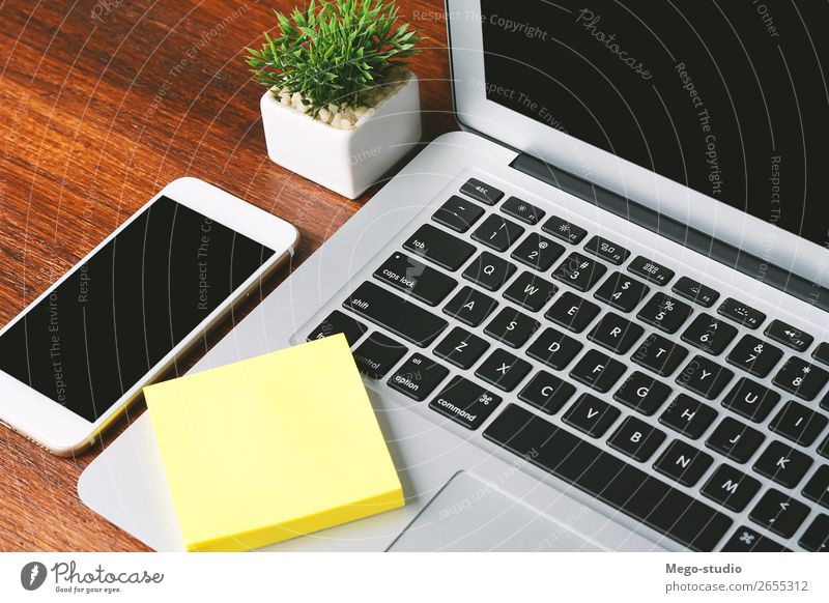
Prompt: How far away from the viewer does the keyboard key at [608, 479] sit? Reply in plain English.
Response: 572mm or so.

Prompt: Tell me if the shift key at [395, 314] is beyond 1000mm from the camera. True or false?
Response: False.

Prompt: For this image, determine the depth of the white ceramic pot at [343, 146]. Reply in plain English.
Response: About 655mm.

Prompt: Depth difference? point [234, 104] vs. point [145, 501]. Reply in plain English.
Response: Estimated 145mm.

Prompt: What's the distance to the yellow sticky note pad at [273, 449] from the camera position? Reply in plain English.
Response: 582mm from the camera.

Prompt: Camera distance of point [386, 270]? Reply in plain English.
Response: 634mm, roughly.

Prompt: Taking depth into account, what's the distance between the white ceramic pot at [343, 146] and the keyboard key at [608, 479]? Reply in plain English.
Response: Approximately 178mm.

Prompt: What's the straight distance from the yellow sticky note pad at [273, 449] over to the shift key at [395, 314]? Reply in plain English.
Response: Somewhere around 74mm.

